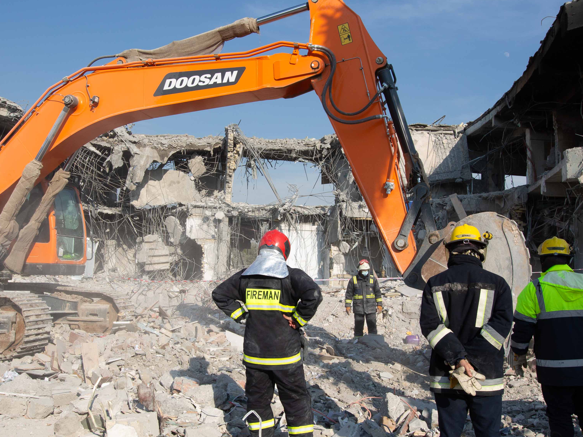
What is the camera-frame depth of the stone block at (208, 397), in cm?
515.2
